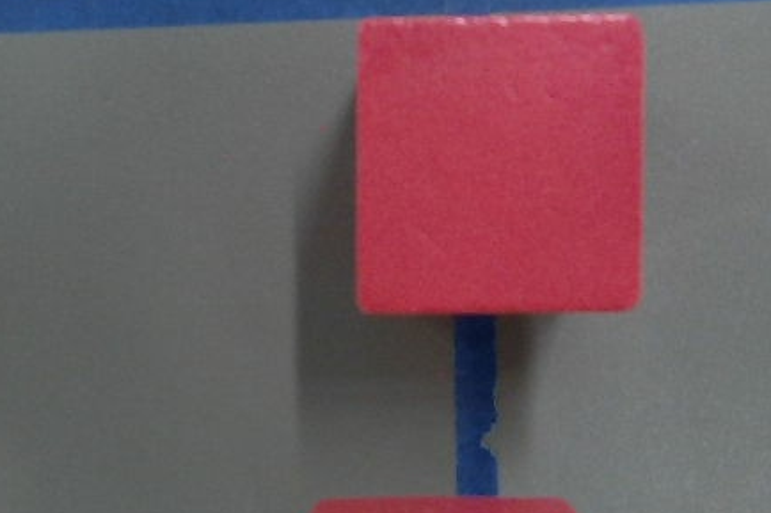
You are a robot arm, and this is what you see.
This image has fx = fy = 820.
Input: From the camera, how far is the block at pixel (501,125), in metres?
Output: 0.14 m.
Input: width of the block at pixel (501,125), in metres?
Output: 0.05 m.
